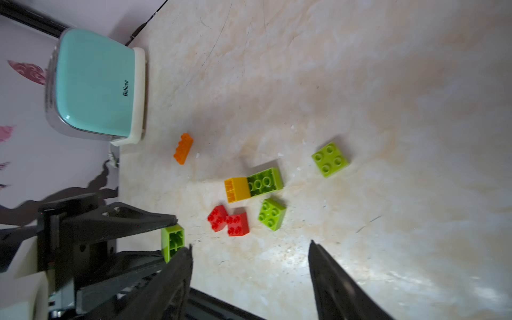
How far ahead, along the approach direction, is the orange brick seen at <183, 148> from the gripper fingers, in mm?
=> 307 millimeters.
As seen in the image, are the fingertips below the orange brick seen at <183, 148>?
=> Yep.
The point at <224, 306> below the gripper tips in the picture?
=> Yep.
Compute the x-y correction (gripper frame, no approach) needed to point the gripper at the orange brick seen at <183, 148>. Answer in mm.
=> Left by 153 millimeters and down by 83 millimeters.
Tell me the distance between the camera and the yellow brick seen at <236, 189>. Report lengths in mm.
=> 258 millimeters.
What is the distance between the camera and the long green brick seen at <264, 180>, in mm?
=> 272 millimeters.
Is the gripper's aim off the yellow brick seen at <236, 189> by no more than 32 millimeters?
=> Nope.
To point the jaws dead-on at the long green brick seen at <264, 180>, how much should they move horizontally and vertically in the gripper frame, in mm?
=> Right by 21 millimeters and down by 66 millimeters.
